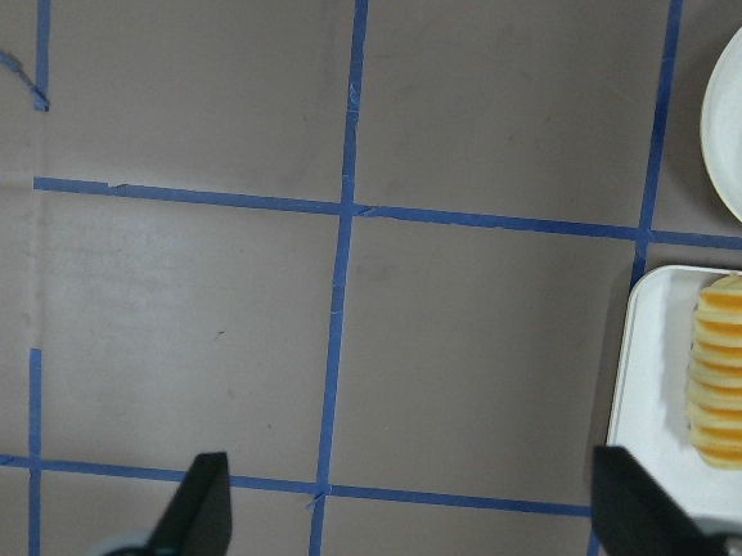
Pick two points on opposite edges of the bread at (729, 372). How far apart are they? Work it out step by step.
Actual span ~ 15.2 cm
Edges: (729, 277), (729, 469)
Span in pixels = 469 - 277 = 192 px
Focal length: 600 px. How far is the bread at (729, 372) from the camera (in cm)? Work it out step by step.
Depth = focal length * actual span / span in pixels = 600 * 15.2 / 192 = 47.5 cm
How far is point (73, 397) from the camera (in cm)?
49.6
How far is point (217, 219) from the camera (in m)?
0.474
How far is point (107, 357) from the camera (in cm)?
49.1
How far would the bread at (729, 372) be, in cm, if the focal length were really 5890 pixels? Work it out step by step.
Depth = focal length * actual span / span in pixels = 5890 * 15.2 / 192 = 466.3 cm
